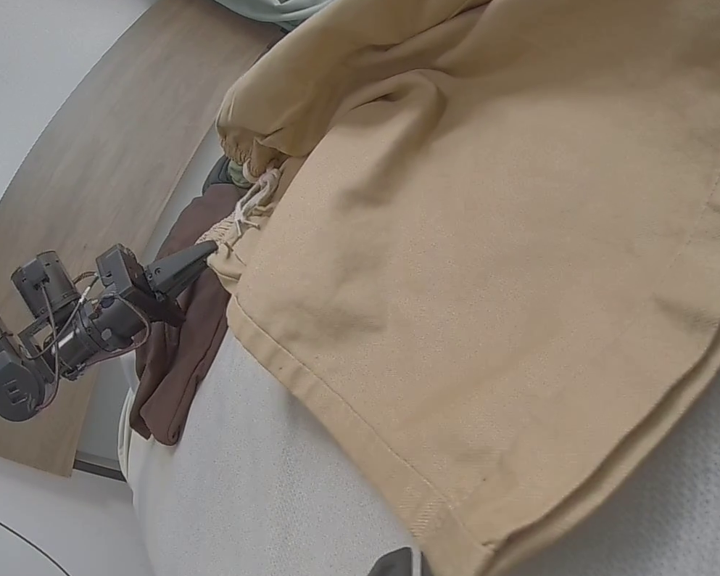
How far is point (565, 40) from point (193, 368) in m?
0.40

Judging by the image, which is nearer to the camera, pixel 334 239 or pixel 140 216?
pixel 334 239

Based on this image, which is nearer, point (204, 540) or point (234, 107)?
point (204, 540)

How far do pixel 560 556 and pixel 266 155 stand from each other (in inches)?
14.20

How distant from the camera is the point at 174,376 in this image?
0.39 m

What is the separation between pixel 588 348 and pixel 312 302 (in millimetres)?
107

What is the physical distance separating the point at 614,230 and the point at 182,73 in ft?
4.17

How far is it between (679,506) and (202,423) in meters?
0.34

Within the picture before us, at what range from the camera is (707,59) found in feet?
0.26

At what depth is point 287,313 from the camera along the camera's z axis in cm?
15.9

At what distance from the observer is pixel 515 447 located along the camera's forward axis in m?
0.07

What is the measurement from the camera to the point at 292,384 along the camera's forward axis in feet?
0.47

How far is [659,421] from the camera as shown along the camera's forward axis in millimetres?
58

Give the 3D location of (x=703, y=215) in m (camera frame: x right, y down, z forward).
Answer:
(0.082, -0.022, 0.069)

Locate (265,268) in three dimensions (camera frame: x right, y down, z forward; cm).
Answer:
(-4.5, -1.0, 17.9)

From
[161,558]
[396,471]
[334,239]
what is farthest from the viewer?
[161,558]

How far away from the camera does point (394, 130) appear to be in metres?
0.19

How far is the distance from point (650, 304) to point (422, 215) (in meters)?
0.10

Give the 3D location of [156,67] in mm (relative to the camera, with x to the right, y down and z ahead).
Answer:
(-597, -647, 981)

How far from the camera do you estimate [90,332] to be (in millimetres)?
336

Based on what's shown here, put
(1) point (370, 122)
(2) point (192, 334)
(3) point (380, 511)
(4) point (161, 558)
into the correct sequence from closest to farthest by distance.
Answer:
(3) point (380, 511)
(1) point (370, 122)
(4) point (161, 558)
(2) point (192, 334)

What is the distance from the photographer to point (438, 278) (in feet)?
0.45

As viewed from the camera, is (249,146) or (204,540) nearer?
(204,540)
